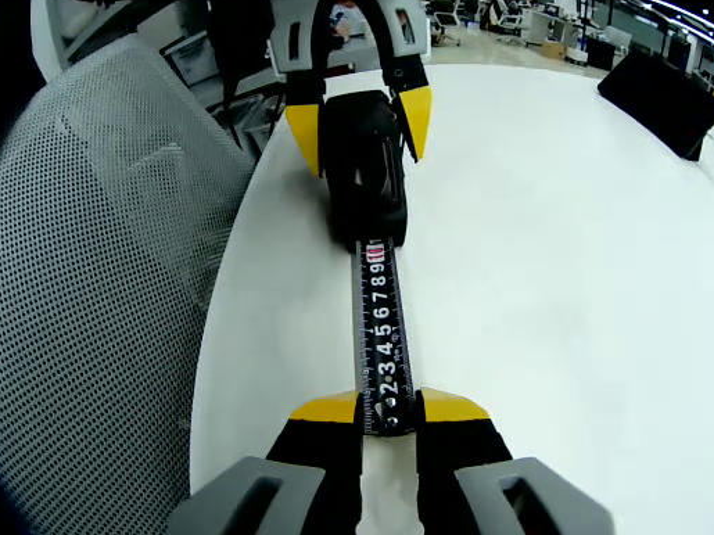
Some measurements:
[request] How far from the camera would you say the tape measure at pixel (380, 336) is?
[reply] 14.1 centimetres from the camera.
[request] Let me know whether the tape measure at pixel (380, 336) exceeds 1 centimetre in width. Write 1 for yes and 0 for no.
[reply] 1
